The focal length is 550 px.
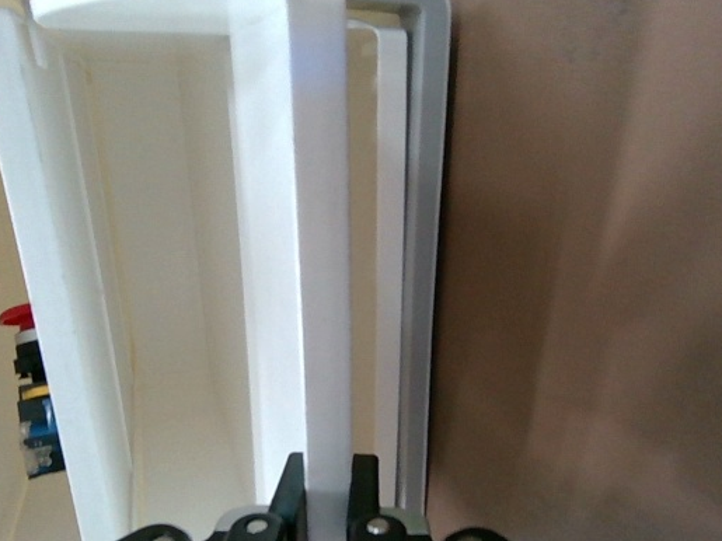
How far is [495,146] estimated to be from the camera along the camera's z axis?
199mm

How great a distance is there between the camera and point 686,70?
0.125m

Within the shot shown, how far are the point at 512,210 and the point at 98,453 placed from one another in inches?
7.27

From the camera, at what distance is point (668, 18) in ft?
0.424

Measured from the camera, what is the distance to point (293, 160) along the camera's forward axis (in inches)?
4.53

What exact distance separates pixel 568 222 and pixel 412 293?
0.090m

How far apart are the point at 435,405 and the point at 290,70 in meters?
0.189

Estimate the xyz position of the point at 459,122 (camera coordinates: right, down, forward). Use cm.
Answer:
(4.0, -5.9, 22.1)

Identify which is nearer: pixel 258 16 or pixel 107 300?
pixel 258 16

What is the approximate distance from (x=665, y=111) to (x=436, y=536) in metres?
0.223

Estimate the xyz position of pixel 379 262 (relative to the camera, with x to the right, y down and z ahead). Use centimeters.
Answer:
(0.8, -0.3, 24.0)

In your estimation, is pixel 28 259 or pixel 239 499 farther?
pixel 239 499

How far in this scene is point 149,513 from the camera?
11.92 inches

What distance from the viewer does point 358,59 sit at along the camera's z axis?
22.1 centimetres

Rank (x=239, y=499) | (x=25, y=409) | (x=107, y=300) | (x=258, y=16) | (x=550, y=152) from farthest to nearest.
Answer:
(x=239, y=499)
(x=107, y=300)
(x=25, y=409)
(x=550, y=152)
(x=258, y=16)

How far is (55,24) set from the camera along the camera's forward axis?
0.183 metres

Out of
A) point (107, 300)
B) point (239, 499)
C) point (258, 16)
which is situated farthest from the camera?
point (239, 499)

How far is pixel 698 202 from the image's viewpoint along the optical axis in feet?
0.407

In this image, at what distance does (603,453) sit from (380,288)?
0.117 m

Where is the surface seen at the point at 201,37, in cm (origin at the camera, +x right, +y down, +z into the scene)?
(-5.9, -8.5, 20.4)

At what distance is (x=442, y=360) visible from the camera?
0.821 feet

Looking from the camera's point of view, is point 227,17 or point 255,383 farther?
point 255,383
